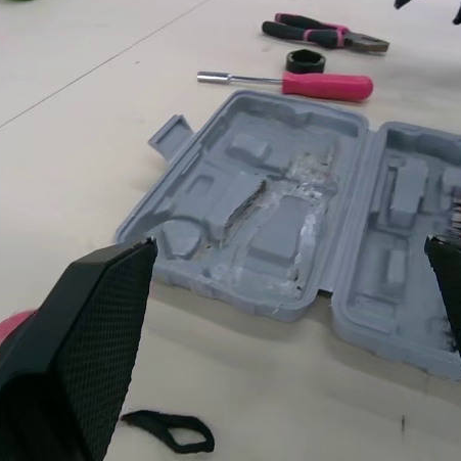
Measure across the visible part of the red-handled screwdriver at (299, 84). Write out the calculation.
Physical size ≈ 17.3 cm
Opposite edges: (197, 79), (372, 89)
Size in pixels = √((372 − 197)² + (89 − 79)²) = 175 px
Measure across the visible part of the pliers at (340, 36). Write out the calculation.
Physical size ≈ 15.4 cm
Opposite edges: (265, 22), (389, 46)
Size in pixels = √((389 − 265)² + (46 − 22)²) = 126 px
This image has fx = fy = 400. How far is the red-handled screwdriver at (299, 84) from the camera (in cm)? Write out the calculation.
Distance from the camera = focal length × physical size ÷ size in pixels = 400 × 17.3 ÷ 175 = 39.5 cm
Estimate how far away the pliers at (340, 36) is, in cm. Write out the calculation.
Distance from the camera = focal length × physical size ÷ size in pixels = 400 × 15.4 ÷ 126 = 48.9 cm
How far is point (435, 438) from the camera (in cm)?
17.1
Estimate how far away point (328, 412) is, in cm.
17.9
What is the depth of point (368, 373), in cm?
19.2
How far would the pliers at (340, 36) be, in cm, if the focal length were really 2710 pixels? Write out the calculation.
Distance from the camera = focal length × physical size ÷ size in pixels = 2710 × 15.4 ÷ 126 = 331.2 cm
